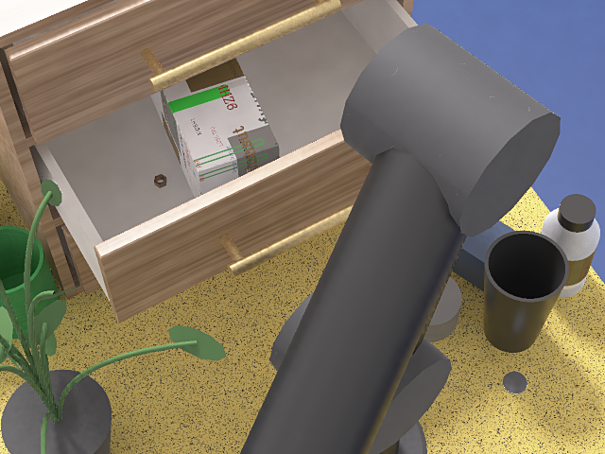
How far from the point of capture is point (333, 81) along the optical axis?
1.082 meters

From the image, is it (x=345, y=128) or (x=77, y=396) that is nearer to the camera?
(x=345, y=128)

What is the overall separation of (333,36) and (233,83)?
159 millimetres

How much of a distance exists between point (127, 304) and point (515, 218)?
39.5 cm

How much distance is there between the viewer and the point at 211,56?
2.915 feet

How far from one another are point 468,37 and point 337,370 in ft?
5.718

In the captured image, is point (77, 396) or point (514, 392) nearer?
point (77, 396)

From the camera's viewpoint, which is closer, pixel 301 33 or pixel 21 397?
pixel 21 397

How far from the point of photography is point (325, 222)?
93.8 centimetres

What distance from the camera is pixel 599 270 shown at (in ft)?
6.709

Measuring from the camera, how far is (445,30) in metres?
2.343

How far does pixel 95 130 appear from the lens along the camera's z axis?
1.057 meters

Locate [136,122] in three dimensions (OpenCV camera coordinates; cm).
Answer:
(-14.2, -9.0, 106.0)

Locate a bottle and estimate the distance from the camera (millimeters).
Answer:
(574, 237), 1030 millimeters

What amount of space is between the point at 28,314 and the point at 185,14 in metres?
0.244

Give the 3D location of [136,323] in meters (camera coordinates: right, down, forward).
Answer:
(-0.146, 0.085, 1.091)

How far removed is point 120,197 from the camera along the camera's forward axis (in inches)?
40.06

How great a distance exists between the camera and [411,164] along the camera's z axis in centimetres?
68.6
